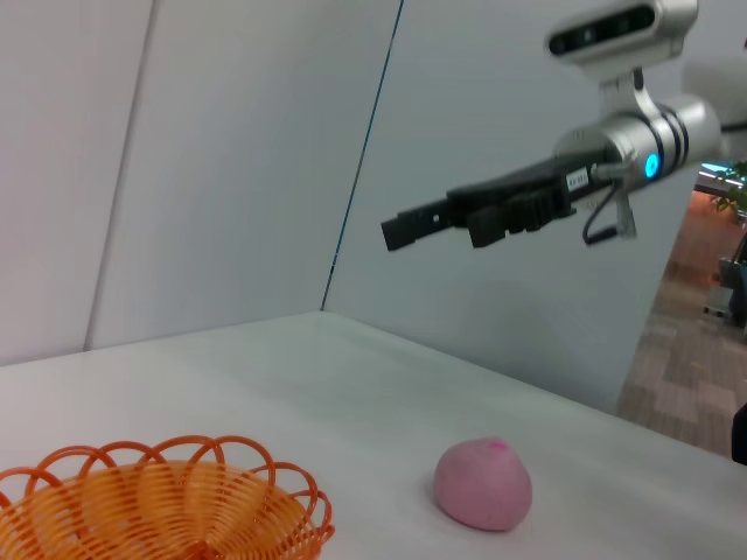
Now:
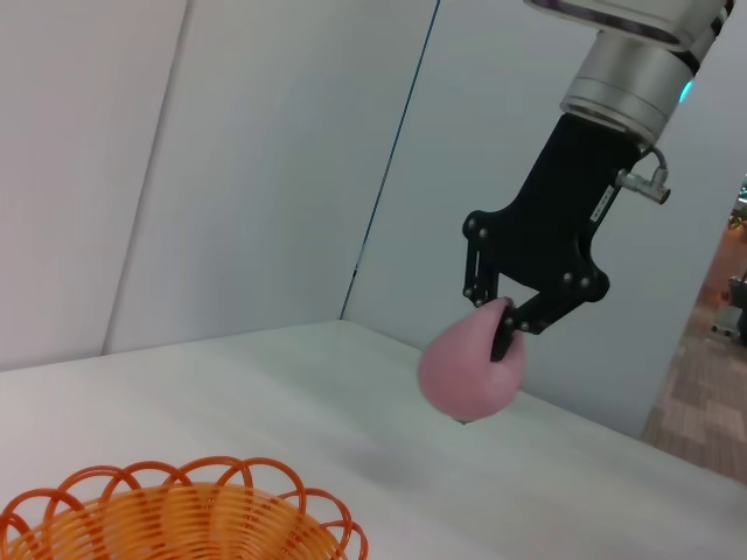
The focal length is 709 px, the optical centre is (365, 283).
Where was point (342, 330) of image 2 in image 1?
[322, 321]
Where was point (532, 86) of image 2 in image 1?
[497, 76]
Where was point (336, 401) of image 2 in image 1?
[314, 387]
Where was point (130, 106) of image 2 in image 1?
[99, 110]
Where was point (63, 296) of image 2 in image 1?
[43, 295]
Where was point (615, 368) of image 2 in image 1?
[588, 346]
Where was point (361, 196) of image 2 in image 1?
[335, 190]
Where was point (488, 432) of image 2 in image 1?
[462, 411]
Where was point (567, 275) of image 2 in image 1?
moved
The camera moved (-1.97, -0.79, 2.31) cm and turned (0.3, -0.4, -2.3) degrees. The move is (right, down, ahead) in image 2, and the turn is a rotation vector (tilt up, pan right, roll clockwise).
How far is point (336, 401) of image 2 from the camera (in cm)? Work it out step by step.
Match in image 1: (314, 387)
Lens distortion: small
With the camera's turn undone = (314, 387) rotated by (-0.3, 0.4, 2.3) degrees = (315, 389)
Shift in x = 315 - 336 = -21 px
Pixels from centre = 315 - 365 = -50 px
Depth = (focal length · move right - pixels from centre · move ahead) / shift = (709 · (-1.97) - (-50) · 2.31) / (-21) = (-1396.73 - (-115.5)) / (-21) = -1281.23 / (-21) = 61.0 cm
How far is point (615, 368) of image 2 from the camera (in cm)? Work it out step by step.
Match in image 1: (588, 346)
Lens distortion: small
With the camera's turn undone = (588, 346) rotated by (-0.3, 0.4, 2.3) degrees = (591, 359)
Shift in x = 591 - 615 = -24 px
Pixels from centre = 591 - 365 = 226 px
Depth = (focal length · move right - pixels from centre · move ahead) / shift = (709 · (-1.97) - 226 · 2.31) / (-24) = (-1396.73 - 522.06) / (-24) = -1918.79 / (-24) = 79.9 cm
